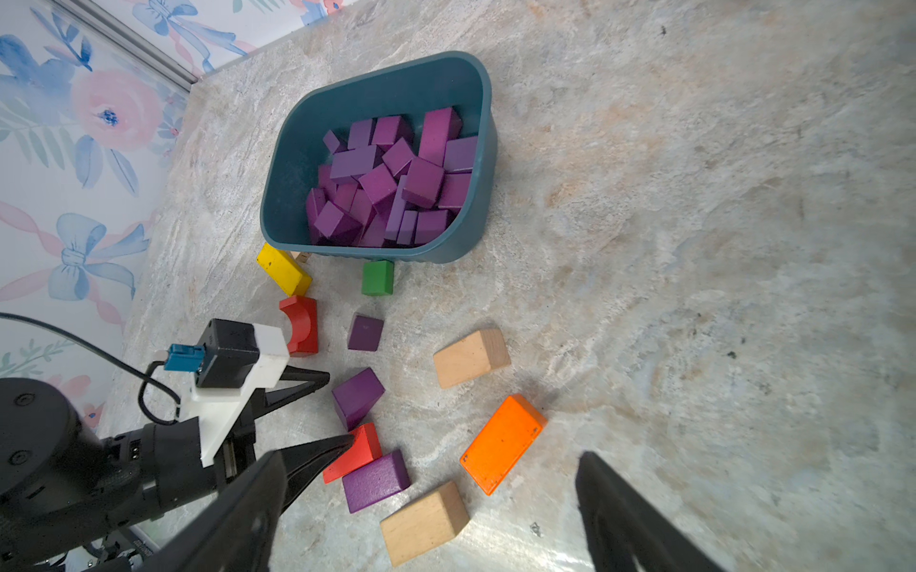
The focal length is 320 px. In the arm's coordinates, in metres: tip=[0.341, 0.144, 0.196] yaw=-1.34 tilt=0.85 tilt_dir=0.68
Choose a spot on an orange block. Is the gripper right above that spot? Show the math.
Orange block: pixel (504, 443)
Going straight down, the gripper lands at: (535, 420)
Offset right in the image: about -0.023 m
Offset up in the image: about -0.015 m
Image right, in the arm's axes = (cos(yaw), sin(yaw)) = (cos(-1.34), sin(-1.34)) = (0.229, -0.973)
Image up, in the arm's axes = (-sin(yaw), cos(yaw)) = (0.973, 0.229)
Move = offset right * image right + offset up * image up = -0.023 * (0.229, -0.973) + (-0.015) * (0.973, 0.229) = (-0.020, 0.019) m
New position = tip + move = (0.341, 0.144) + (-0.020, 0.019) = (0.321, 0.163) m
Length of the move = sqrt((-0.020)^2 + 0.019^2) = 0.028 m
Lined up (within 0.02 m)? 0.028 >= 0.02, so no
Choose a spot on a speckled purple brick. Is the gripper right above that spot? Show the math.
Speckled purple brick: pixel (375, 480)
Going straight down, the gripper lands at: (535, 420)
Offset right in the image: about -0.146 m
Offset up in the image: about -0.055 m
Image right, in the arm's axes = (cos(yaw), sin(yaw)) = (cos(-1.34), sin(-1.34)) = (0.229, -0.973)
Image up, in the arm's axes = (-sin(yaw), cos(yaw)) = (0.973, 0.229)
Move = offset right * image right + offset up * image up = -0.146 * (0.229, -0.973) + (-0.055) * (0.973, 0.229) = (-0.087, 0.129) m
New position = tip + move = (0.341, 0.144) + (-0.087, 0.129) = (0.254, 0.273) m
Length of the move = sqrt((-0.087)^2 + 0.129^2) = 0.156 m
Lined up (within 0.02 m)? 0.156 >= 0.02, so no
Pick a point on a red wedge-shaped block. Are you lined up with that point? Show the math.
Red wedge-shaped block: pixel (355, 453)
Going straight down, the gripper lands at: (535, 420)
Offset right in the image: about -0.170 m
Offset up in the image: about -0.036 m
Image right, in the arm's axes = (cos(yaw), sin(yaw)) = (cos(-1.34), sin(-1.34)) = (0.229, -0.973)
Image up, in the arm's axes = (-sin(yaw), cos(yaw)) = (0.973, 0.229)
Move = offset right * image right + offset up * image up = -0.170 * (0.229, -0.973) + (-0.036) * (0.973, 0.229) = (-0.074, 0.157) m
New position = tip + move = (0.341, 0.144) + (-0.074, 0.157) = (0.267, 0.301) m
Length of the move = sqrt((-0.074)^2 + 0.157^2) = 0.174 m
Lined up (within 0.02 m)? 0.174 >= 0.02, so no
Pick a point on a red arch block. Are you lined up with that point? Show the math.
Red arch block: pixel (300, 324)
Going straight down, the gripper lands at: (535, 420)
Offset right in the image: about -0.257 m
Offset up in the image: about 0.083 m
Image right, in the arm's axes = (cos(yaw), sin(yaw)) = (cos(-1.34), sin(-1.34)) = (0.229, -0.973)
Image up, in the arm's axes = (-sin(yaw), cos(yaw)) = (0.973, 0.229)
Move = offset right * image right + offset up * image up = -0.257 * (0.229, -0.973) + 0.083 * (0.973, 0.229) = (0.022, 0.269) m
New position = tip + move = (0.341, 0.144) + (0.022, 0.269) = (0.363, 0.413) m
Length of the move = sqrt(0.022^2 + 0.269^2) = 0.270 m
Lined up (within 0.02 m)? 0.270 >= 0.02, so no
